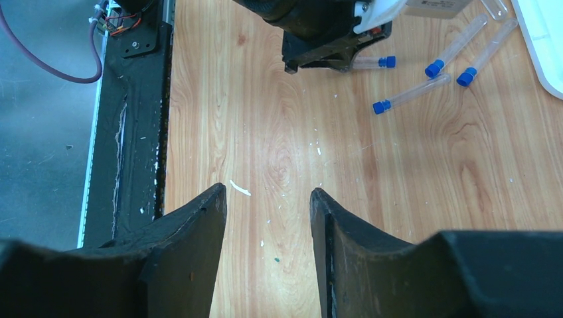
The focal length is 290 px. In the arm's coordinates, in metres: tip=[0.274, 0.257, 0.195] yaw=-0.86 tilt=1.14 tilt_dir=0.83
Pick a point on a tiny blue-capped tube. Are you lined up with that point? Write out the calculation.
Tiny blue-capped tube: at (388, 104)
Where the gripper would land if lowered straight down: (314, 211)
Offset right in the image ≈ 0.086 m
Offset up in the image ≈ 0.114 m
Image right, in the arm's axes = (cos(yaw), sin(yaw)) = (cos(-0.86), sin(-0.86)) = (0.652, -0.758)
Image up, in the arm's axes = (-sin(yaw), cos(yaw)) = (0.758, 0.652)
Move = offset right * image right + offset up * image up = 0.086 * (0.652, -0.758) + 0.114 * (0.758, 0.652) = (0.142, 0.009) m
Target = tip + move = (0.274, 0.257) + (0.142, 0.009) = (0.416, 0.266) m
Distance to move = sqrt(0.142^2 + 0.009^2) = 0.142 m
Lined up (within 0.02 m)? 0.142 >= 0.02, so no
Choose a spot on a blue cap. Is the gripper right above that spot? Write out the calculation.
Blue cap: at (466, 77)
Where the gripper would land if lowered straight down: (314, 211)
Offset right in the image ≈ 0.165 m
Offset up in the image ≈ 0.133 m
Image right, in the arm's axes = (cos(yaw), sin(yaw)) = (cos(-0.86), sin(-0.86)) = (0.652, -0.758)
Image up, in the arm's axes = (-sin(yaw), cos(yaw)) = (0.758, 0.652)
Move = offset right * image right + offset up * image up = 0.165 * (0.652, -0.758) + 0.133 * (0.758, 0.652) = (0.208, -0.038) m
Target = tip + move = (0.274, 0.257) + (0.208, -0.038) = (0.482, 0.219) m
Distance to move = sqrt(0.208^2 + (-0.038)^2) = 0.211 m
Lined up (within 0.02 m)? 0.211 >= 0.02, so no
